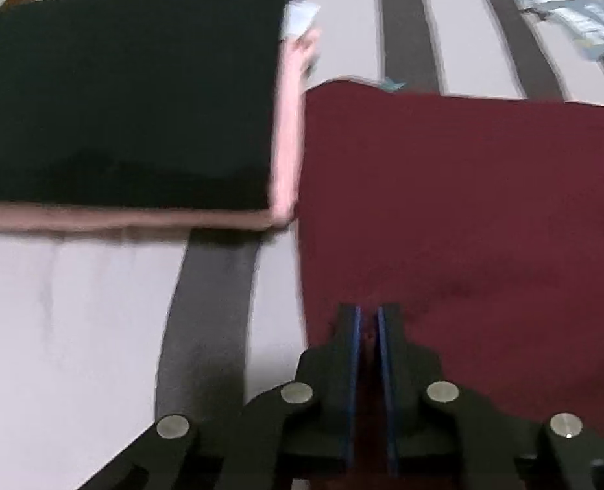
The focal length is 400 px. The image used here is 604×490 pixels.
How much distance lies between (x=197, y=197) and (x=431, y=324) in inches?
3.90

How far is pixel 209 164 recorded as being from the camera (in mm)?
145

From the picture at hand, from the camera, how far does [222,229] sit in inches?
6.77

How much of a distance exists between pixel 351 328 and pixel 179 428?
5.5 cm

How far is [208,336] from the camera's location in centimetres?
15.2

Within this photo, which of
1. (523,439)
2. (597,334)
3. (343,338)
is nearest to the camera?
(523,439)

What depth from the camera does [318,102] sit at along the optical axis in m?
0.195

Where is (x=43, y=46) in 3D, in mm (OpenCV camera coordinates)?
(-145, -99, 162)

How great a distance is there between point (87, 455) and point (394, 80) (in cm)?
25.2

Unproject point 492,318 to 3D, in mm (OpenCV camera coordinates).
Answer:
(72, 30, 139)

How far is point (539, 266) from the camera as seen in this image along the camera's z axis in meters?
0.147

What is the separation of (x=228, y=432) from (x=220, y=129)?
11.3 centimetres

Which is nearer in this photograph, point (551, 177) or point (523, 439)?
point (523, 439)

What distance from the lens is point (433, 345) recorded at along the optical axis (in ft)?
0.450

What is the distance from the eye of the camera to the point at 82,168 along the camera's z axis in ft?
0.477

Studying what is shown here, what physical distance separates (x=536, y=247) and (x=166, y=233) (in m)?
0.166

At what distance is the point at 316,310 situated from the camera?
0.150 m

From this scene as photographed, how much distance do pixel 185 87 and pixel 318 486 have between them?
159mm

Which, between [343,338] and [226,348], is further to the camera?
[226,348]

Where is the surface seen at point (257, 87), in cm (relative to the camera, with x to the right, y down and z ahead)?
(-2.0, -6.5, 15.6)

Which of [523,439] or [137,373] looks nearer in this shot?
[523,439]

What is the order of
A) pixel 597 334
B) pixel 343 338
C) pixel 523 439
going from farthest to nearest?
1. pixel 597 334
2. pixel 343 338
3. pixel 523 439

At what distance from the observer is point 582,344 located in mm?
130
